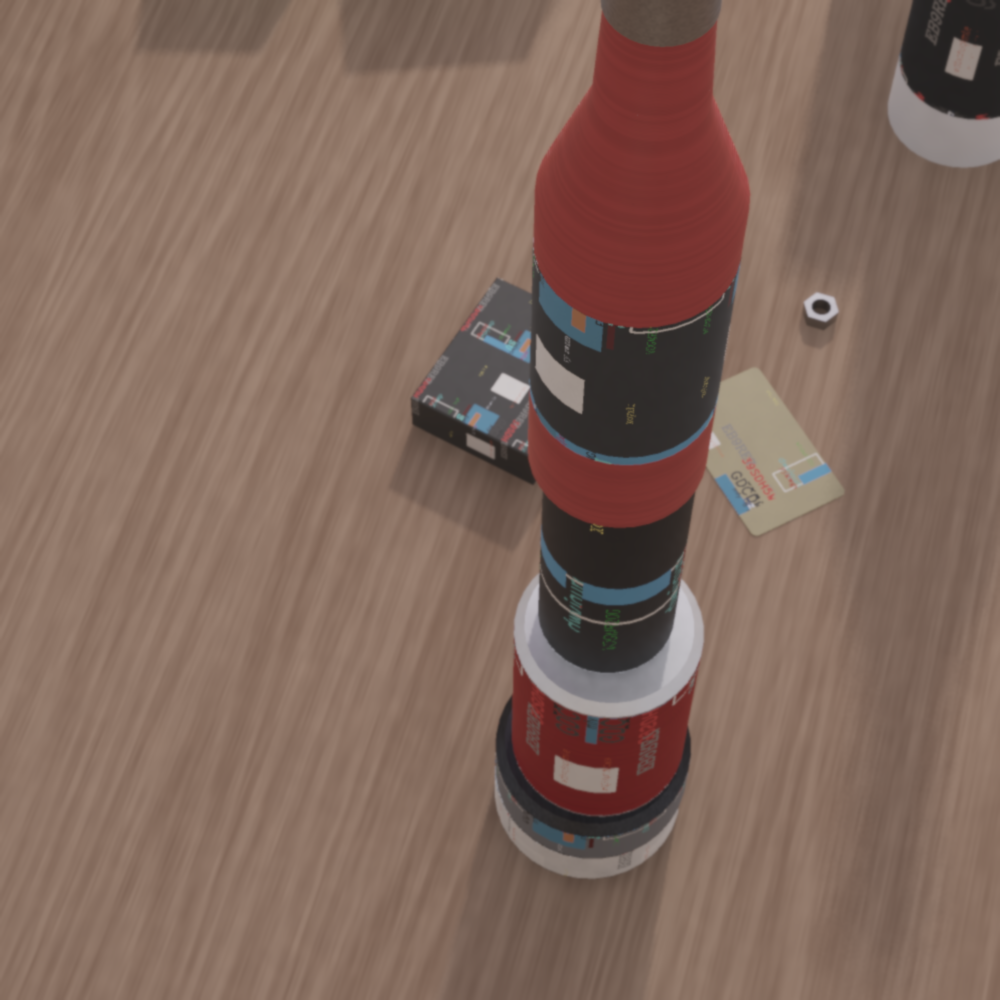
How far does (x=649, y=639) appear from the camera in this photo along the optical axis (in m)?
0.81

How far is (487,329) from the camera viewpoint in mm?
1090

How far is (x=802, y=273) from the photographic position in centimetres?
114.1

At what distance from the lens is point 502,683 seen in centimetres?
102.1

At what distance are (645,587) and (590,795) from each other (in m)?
0.16

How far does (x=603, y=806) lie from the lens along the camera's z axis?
89.9 centimetres

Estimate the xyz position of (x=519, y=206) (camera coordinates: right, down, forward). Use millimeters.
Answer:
(11, -158, 1162)

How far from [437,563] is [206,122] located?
306mm

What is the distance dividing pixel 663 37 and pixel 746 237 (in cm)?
63.7

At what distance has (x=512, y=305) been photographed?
1.10 metres

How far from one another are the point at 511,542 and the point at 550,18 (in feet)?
1.12

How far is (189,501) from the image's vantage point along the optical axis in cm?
107.0

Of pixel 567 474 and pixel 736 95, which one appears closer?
pixel 567 474

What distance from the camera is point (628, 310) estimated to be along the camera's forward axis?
59.7 centimetres

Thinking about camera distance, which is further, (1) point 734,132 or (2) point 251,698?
(1) point 734,132

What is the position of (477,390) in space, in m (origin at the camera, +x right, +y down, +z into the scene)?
(-0.011, -0.055, 1.072)
